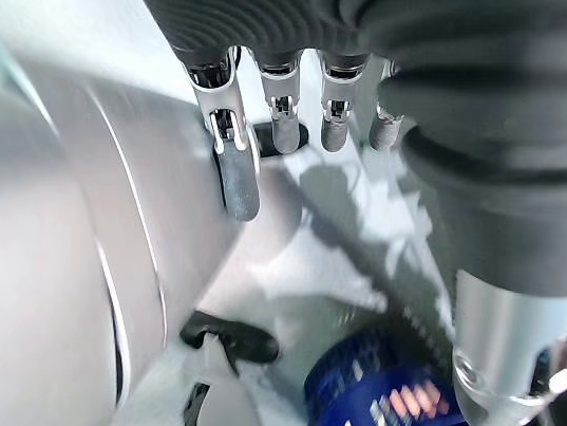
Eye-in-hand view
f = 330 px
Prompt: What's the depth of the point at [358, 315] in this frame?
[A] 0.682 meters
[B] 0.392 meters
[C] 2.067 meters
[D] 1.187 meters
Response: [A]

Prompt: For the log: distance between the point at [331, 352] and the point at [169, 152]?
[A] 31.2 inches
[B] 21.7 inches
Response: [B]

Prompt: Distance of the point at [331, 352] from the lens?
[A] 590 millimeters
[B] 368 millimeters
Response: [A]

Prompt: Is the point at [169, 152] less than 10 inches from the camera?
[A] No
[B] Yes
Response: [B]

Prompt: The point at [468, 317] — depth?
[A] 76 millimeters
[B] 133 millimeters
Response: [A]

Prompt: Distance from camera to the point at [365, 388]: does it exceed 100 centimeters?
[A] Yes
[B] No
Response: [B]

